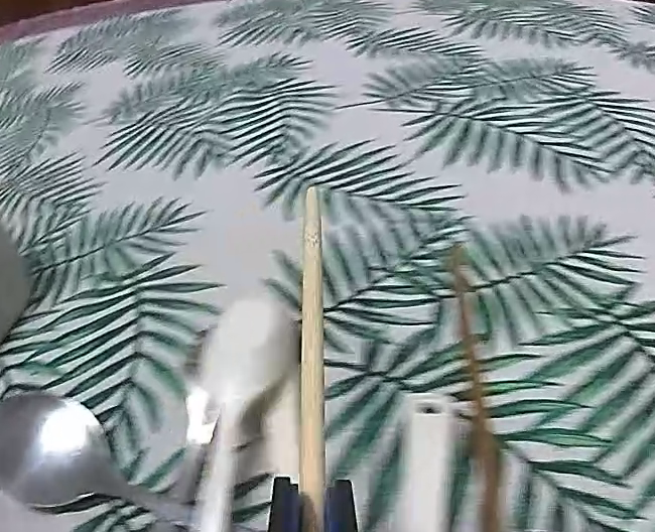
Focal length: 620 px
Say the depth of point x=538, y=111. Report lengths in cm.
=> around 35.8 cm
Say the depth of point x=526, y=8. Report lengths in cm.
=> around 52.2 cm
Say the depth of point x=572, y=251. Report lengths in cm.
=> around 25.7 cm
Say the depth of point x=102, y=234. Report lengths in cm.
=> around 32.0 cm
